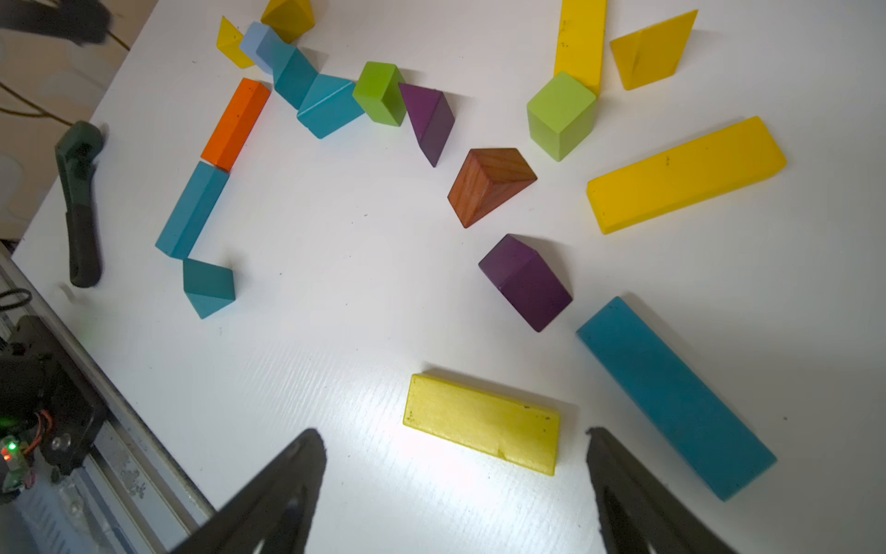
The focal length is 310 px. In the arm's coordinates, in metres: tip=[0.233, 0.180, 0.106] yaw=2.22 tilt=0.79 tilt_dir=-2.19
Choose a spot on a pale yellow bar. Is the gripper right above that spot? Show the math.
Pale yellow bar: at (482, 421)
Where the gripper would land: (496, 411)
Gap right in the image ≈ -0.008 m
Gap up in the image ≈ -0.005 m
Image right, in the arm's axes = (cos(yaw), sin(yaw)) = (cos(2.22), sin(2.22)) = (-0.605, 0.797)
Image up, in the arm's axes = (-sin(yaw), cos(yaw)) = (-0.797, -0.605)
Move = gap right * image right + gap up * image up = -0.008 * (-0.605, 0.797) + (-0.005) * (-0.797, -0.605) = (0.009, -0.003) m
Target = tip + move = (0.233, 0.180) + (0.009, -0.003) = (0.242, 0.177) m
Distance to move = sqrt(0.009^2 + (-0.003)^2) = 0.009 m
Lined up (within 0.02 m)? 0.009 < 0.02, so yes
